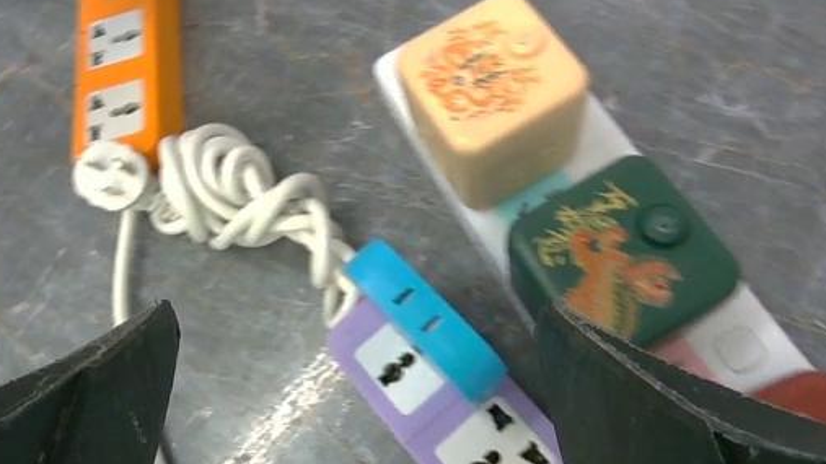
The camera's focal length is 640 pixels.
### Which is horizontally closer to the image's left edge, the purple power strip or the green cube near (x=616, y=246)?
the purple power strip

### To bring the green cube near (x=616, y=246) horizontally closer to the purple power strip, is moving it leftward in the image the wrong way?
no

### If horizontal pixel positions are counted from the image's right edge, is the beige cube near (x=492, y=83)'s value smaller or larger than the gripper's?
smaller

